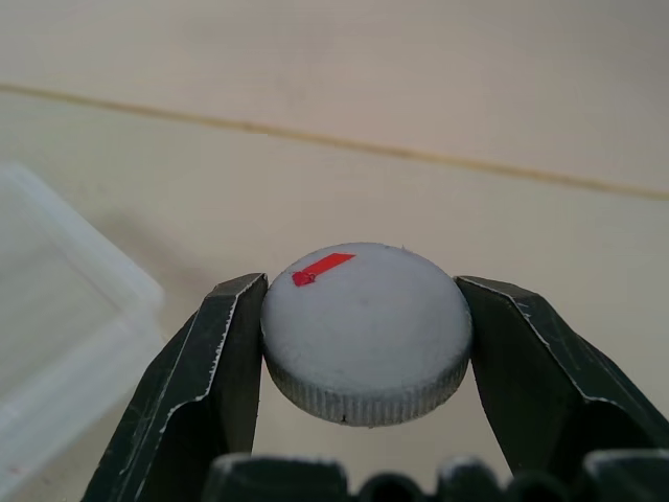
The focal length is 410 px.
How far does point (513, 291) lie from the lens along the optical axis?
0.083m

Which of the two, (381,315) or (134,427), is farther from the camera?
(381,315)

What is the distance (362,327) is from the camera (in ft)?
0.273

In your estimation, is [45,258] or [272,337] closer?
[272,337]

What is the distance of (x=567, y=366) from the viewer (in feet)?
0.203

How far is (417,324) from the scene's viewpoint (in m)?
0.084

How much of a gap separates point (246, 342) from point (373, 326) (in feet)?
0.083

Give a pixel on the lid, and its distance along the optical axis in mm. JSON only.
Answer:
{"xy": [365, 331], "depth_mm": 83}

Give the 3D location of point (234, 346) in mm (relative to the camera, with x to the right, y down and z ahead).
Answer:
(-16, 17, 72)

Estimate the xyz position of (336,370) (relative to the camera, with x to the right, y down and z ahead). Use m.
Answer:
(0.001, 0.022, 0.076)

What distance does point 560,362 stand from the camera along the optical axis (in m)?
0.063

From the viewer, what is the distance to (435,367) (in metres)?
0.077

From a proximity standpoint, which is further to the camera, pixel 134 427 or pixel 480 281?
pixel 480 281

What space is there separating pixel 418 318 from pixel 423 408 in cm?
1.8

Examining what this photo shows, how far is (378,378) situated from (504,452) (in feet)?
0.092

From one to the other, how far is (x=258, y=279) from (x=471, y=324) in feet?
0.158

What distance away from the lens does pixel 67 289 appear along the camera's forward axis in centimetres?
19.4

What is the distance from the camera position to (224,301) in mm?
77
